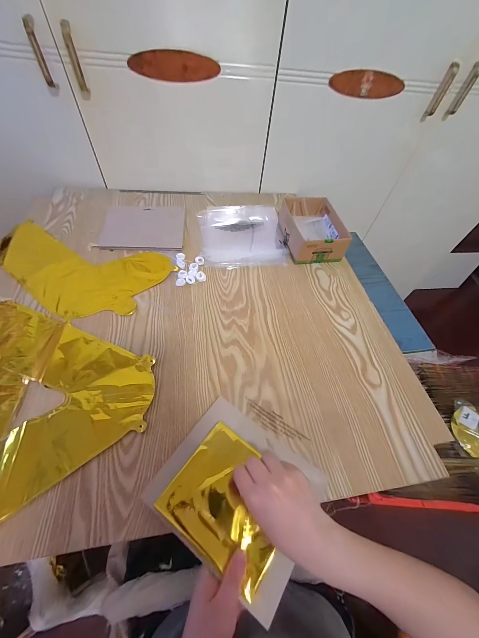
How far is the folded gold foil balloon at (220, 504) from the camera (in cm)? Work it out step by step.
Endpoints: (181, 468), (273, 557)
True size ≈ 16.3 cm
Size in pixels = √((273 - 181)² + (557 - 468)²) = 128 px
Focal length ≈ 250 px
Distance from the camera = focal length · true size / size in pixels = 250 · 16.3 / 128 = 31.8 cm
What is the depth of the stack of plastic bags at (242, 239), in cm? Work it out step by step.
Endpoints: (201, 250), (287, 250)
True size ≈ 22.9 cm
Size in pixels = 287 - 201 = 86 px
Distance from the camera = focal length · true size / size in pixels = 250 · 22.9 / 86 = 66.6 cm
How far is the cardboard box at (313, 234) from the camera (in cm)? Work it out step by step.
Endpoints: (281, 233), (349, 233)
True size ≈ 17.6 cm
Size in pixels = 349 - 281 = 68 px
Distance from the camera = focal length · true size / size in pixels = 250 · 17.6 / 68 = 64.7 cm
